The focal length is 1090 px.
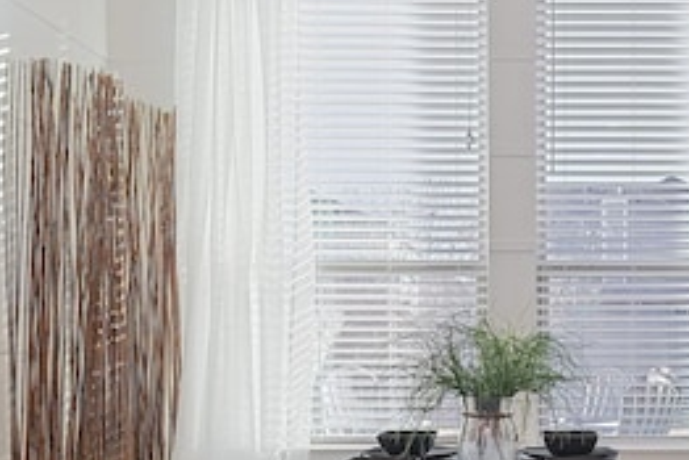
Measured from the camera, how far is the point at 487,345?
2.15 m

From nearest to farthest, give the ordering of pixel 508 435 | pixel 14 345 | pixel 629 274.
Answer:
pixel 508 435
pixel 14 345
pixel 629 274

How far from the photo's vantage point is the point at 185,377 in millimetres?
3847

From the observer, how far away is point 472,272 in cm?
402

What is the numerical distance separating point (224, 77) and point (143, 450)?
1320 mm

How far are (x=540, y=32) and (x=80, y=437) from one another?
2.14m

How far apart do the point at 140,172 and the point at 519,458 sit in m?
1.91

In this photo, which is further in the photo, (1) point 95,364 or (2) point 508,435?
(1) point 95,364

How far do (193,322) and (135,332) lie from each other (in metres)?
0.21

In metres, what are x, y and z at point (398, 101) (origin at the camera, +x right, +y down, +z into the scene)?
(0.21, -0.47, 4.10)

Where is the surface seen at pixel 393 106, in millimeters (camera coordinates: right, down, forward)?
(189, -452, 4097)

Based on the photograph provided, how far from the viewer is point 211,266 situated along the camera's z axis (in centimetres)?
389

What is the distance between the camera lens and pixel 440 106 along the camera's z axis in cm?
408

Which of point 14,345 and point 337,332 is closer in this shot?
point 14,345

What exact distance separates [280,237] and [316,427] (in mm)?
720

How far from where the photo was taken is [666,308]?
154 inches

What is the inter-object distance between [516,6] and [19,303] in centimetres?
202

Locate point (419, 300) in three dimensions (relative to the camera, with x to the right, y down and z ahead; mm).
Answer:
(280, 263, 4024)

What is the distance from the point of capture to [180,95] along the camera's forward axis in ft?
13.1

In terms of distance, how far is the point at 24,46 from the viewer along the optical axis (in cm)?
365

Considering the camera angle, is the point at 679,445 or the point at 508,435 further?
the point at 679,445

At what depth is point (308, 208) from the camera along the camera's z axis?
157 inches

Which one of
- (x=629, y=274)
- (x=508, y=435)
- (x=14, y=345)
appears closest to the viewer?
(x=508, y=435)
